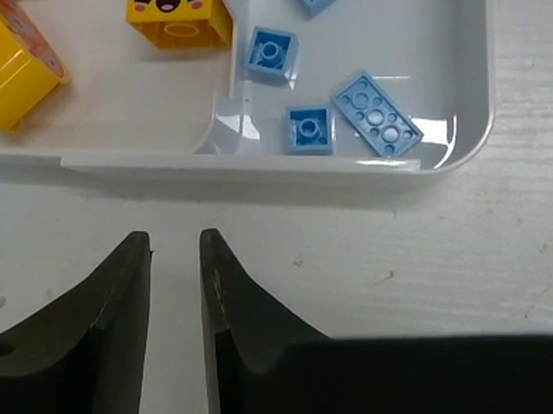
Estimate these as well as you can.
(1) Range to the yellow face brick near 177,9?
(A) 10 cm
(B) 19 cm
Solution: (B)
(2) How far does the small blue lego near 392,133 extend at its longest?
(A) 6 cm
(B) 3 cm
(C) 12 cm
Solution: (B)
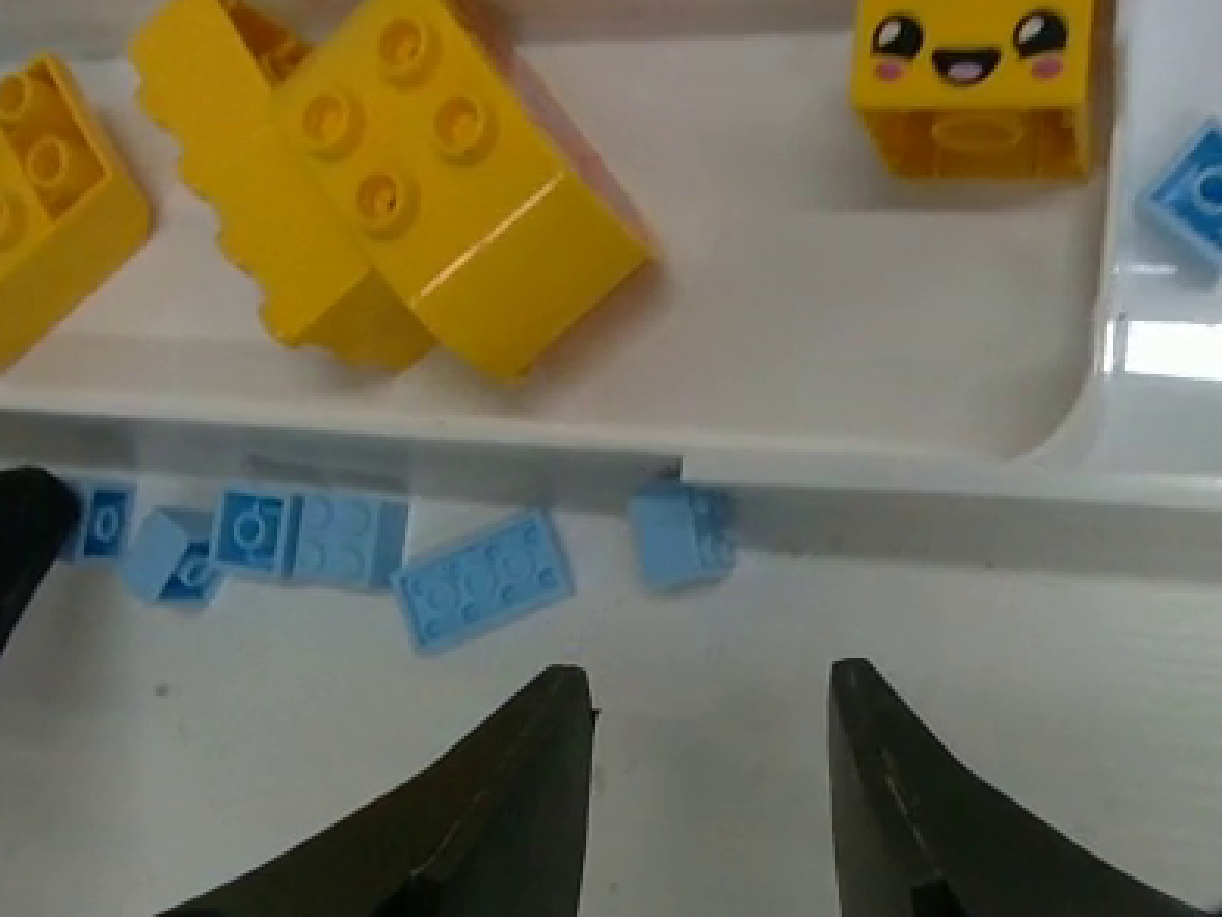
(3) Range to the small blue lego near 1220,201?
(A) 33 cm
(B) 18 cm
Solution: (B)
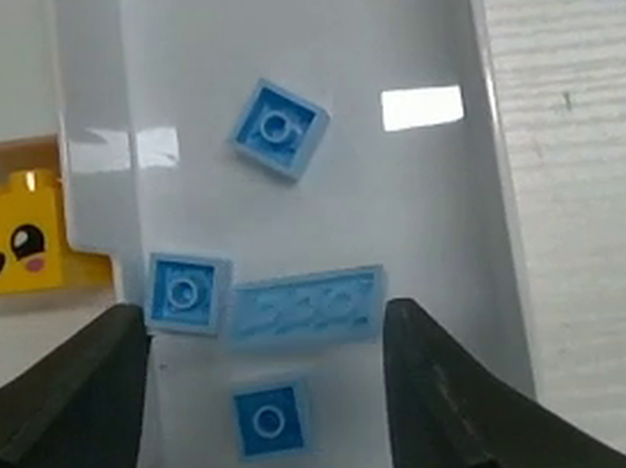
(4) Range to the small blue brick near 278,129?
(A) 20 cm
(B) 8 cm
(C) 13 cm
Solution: (A)
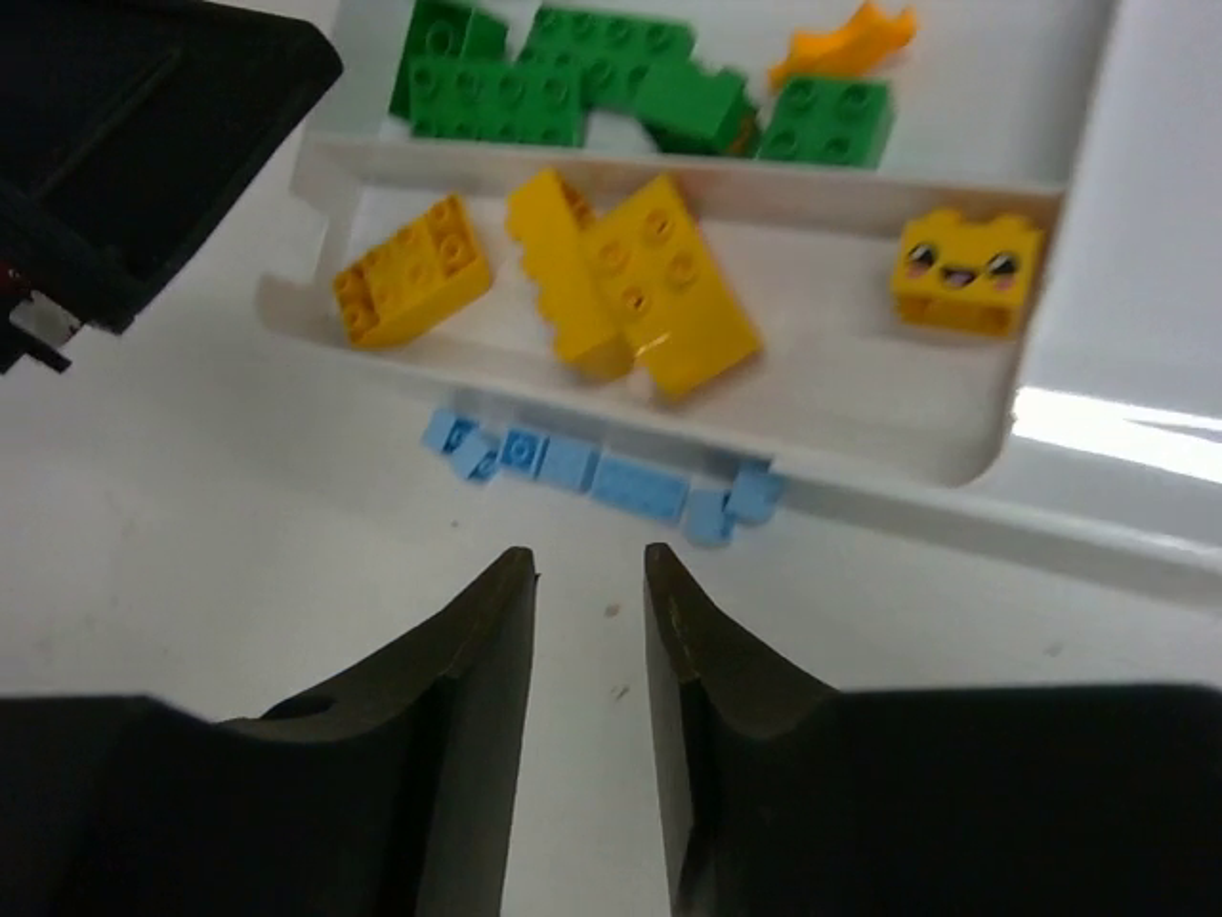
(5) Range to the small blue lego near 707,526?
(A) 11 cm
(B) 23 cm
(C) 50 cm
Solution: (B)
